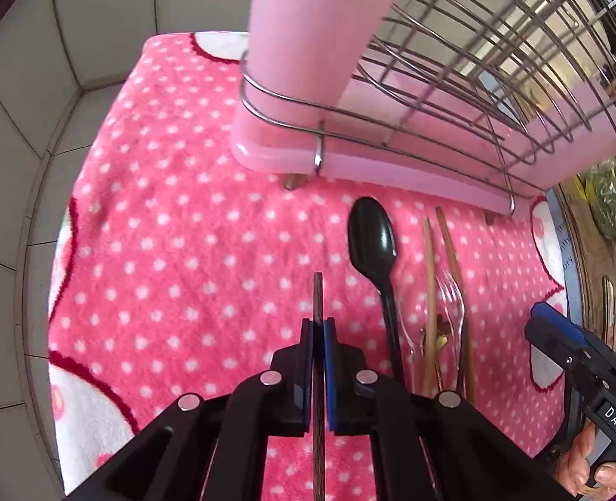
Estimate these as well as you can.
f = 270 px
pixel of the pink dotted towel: (183, 243)
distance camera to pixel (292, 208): 16.5 centimetres
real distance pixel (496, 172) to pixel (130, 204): 25.5 centimetres
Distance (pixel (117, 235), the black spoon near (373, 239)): 15.8 centimetres
